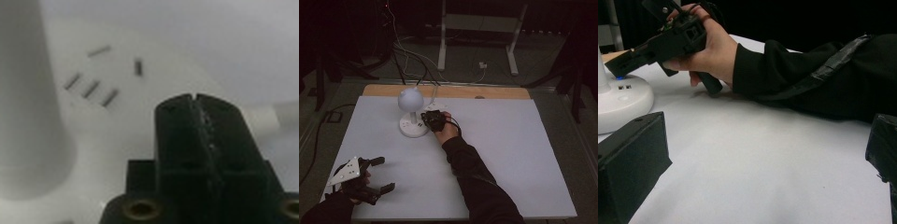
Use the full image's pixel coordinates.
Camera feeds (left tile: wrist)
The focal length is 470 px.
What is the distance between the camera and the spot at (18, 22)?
roughly 8 cm
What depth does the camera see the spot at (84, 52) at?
roughly 14 cm
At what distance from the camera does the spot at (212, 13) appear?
roughly 20 cm
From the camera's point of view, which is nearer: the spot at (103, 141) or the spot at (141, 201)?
the spot at (141, 201)
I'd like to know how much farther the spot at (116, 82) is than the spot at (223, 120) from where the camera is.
roughly 4 cm
